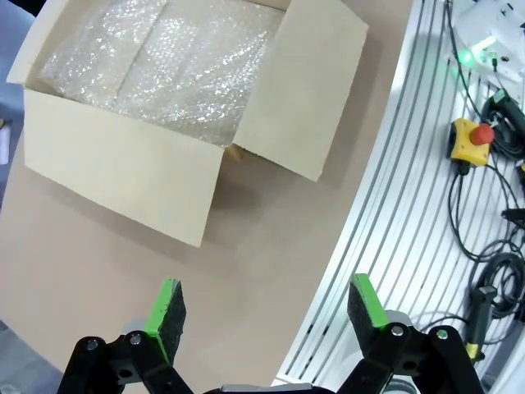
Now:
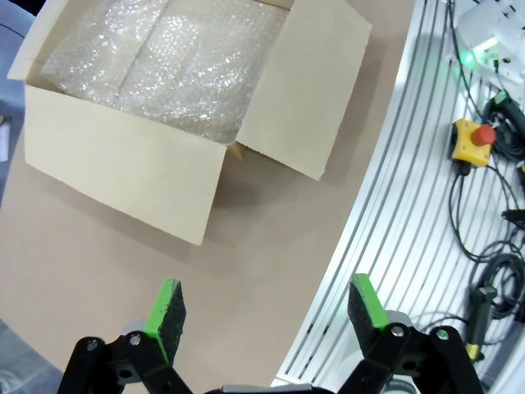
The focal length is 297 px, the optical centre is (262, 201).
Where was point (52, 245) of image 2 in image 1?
[53, 247]
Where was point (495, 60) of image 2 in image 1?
[494, 58]
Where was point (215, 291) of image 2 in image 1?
[214, 292]
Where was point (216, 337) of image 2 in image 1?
[216, 338]
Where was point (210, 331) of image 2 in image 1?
[210, 332]
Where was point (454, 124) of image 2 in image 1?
[453, 123]
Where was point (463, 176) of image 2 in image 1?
[462, 176]
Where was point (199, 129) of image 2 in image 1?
[197, 131]
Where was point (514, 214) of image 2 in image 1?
[514, 213]
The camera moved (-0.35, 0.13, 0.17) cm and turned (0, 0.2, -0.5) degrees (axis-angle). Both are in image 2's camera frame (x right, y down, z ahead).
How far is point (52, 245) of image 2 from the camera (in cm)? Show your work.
Match in image 1: (53, 247)
Lens distortion: too large to triangulate
Depth ~ 41.7 cm
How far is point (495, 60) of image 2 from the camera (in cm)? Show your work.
Match in image 1: (494, 58)
Lens distortion: too large to triangulate
Depth ~ 47.8 cm
